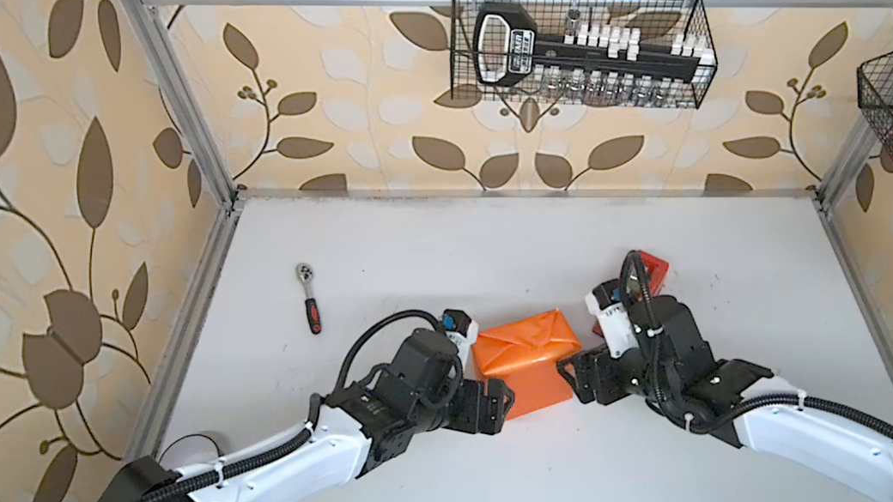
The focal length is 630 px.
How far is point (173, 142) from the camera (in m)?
1.11
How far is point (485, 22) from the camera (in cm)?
82.6
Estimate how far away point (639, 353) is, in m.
0.70
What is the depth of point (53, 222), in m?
0.79
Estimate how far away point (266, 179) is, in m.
1.25
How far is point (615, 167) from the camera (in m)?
1.22
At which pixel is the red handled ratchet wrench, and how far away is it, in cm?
(305, 273), 108.8 cm
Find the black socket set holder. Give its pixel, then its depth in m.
(507, 45), 0.852 m
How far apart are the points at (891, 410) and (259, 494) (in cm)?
91.2
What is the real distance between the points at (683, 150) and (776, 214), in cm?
21.6
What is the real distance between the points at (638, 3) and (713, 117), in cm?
29.9
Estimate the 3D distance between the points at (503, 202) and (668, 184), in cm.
32.8
